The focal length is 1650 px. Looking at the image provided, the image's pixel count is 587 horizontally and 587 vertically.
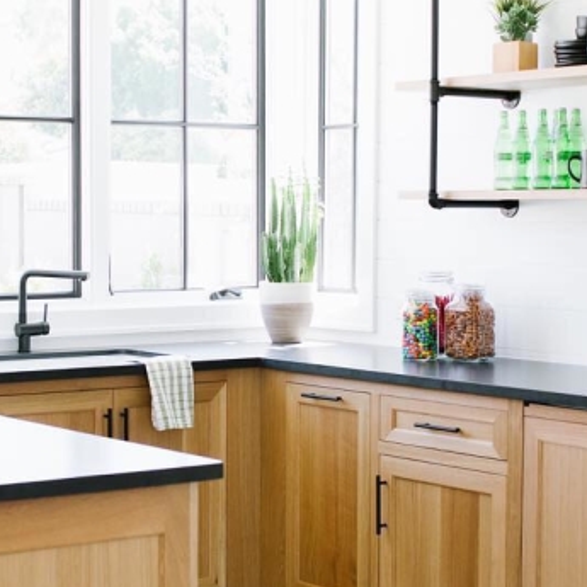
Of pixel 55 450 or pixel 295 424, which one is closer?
pixel 55 450

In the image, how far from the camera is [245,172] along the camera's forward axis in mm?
6295

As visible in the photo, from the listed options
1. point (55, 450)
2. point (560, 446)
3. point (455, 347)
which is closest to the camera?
point (55, 450)

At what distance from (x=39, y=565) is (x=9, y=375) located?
2063 millimetres

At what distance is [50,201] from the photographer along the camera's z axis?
18.9 ft

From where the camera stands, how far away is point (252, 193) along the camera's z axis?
20.7 feet

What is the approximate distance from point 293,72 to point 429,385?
1910mm

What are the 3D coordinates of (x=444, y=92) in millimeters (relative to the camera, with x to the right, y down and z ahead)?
(476, -632, 5225)

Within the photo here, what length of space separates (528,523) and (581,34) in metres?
1.44

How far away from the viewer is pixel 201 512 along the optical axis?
5280 millimetres

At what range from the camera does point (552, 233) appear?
17.1 feet

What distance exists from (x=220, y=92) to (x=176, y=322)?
91cm

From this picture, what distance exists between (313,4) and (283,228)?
3.01 feet

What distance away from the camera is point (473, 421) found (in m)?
4.66

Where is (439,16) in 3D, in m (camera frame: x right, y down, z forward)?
(0.49, -0.93, 5.59)

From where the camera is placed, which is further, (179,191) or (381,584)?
(179,191)

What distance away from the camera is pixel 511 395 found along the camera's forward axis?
4.53 m

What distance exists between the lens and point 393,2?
5759 millimetres

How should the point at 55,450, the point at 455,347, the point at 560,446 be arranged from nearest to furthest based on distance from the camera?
the point at 55,450
the point at 560,446
the point at 455,347

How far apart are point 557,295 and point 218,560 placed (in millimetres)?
1374

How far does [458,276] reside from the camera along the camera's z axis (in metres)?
5.54

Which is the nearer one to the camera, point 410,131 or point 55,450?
point 55,450

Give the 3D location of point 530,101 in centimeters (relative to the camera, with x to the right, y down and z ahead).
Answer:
(75, -61, 529)
